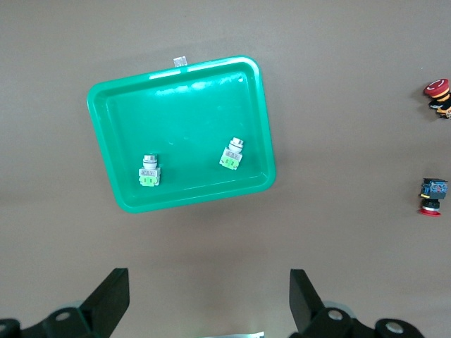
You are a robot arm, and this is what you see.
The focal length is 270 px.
the green tray @ <180, 114> lateral side vs the fingertips ... left
the green tray @ <180, 114> along-axis offset from fingertips ... 395 millimeters
EE vertical move in image to aim at the green tray @ <180, 114> ... up
